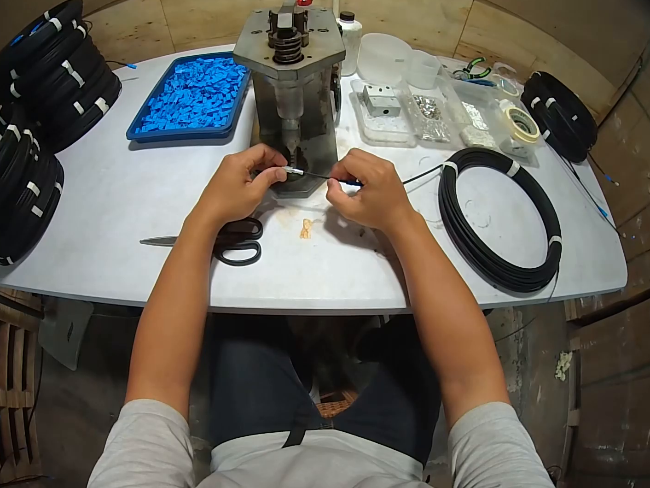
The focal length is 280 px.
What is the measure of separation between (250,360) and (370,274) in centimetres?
24.6

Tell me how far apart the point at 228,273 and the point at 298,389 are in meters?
0.264

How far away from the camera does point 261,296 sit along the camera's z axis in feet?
1.215

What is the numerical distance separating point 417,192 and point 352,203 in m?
0.172

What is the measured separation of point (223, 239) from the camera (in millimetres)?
402

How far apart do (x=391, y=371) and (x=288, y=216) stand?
36.4cm

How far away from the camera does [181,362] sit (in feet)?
0.931

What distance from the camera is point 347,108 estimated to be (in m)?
0.552

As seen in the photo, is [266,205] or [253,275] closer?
[253,275]

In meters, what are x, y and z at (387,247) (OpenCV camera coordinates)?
(0.095, 0.005, 0.422)

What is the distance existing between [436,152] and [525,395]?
124.0 cm

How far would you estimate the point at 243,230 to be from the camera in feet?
1.353

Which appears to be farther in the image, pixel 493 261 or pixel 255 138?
pixel 255 138

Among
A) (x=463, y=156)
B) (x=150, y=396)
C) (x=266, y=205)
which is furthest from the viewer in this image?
(x=463, y=156)

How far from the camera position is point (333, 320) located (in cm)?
108.9

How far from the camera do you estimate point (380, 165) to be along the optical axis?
1.120 feet

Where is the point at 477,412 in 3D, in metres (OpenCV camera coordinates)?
(0.180, 0.187, 0.249)

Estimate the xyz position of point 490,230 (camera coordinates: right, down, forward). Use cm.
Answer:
(30.2, -2.7, 45.2)

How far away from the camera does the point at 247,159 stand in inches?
13.29

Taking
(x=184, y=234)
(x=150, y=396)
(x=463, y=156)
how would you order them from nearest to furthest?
(x=150, y=396)
(x=184, y=234)
(x=463, y=156)

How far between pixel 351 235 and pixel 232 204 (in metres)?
0.181

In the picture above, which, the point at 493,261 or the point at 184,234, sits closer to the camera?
the point at 184,234

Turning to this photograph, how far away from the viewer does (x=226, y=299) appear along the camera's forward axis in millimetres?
367
